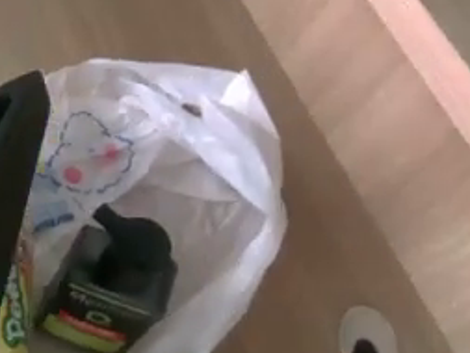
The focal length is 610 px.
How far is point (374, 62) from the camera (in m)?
0.557
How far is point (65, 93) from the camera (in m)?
0.448
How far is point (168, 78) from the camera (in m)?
0.454
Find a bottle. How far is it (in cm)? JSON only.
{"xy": [108, 279], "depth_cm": 32.2}
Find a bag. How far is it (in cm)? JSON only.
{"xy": [182, 158], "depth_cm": 47.7}
